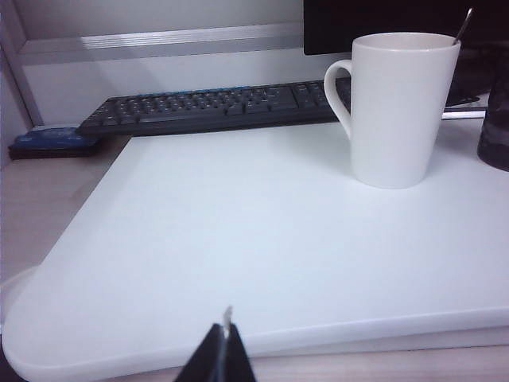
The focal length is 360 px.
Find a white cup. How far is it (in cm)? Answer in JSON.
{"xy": [398, 111], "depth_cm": 29.5}
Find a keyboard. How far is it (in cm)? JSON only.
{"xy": [215, 107], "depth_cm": 49.8}
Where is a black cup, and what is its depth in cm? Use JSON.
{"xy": [495, 119], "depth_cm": 34.6}
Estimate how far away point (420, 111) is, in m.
0.293
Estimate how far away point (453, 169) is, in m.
0.362
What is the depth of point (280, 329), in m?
0.215
